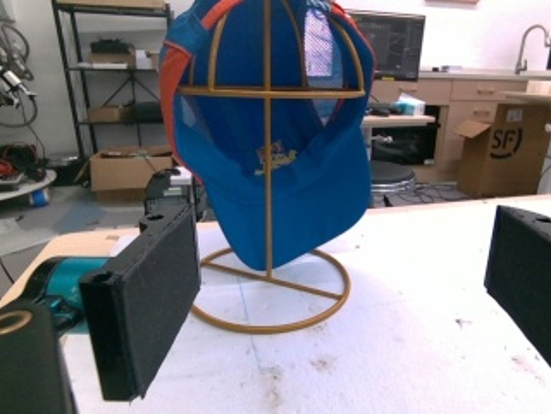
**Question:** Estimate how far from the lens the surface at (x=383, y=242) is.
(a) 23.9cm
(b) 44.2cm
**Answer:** (b) 44.2cm

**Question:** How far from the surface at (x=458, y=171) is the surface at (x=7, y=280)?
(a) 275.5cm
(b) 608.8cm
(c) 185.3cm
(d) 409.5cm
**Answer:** (a) 275.5cm

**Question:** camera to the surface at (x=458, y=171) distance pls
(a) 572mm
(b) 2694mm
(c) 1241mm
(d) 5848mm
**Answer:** (b) 2694mm

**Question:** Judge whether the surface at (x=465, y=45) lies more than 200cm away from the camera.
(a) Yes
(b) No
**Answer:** (a) Yes

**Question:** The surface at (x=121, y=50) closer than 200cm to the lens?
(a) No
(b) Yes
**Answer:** (a) No

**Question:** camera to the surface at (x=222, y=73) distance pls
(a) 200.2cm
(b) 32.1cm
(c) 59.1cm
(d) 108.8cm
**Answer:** (b) 32.1cm

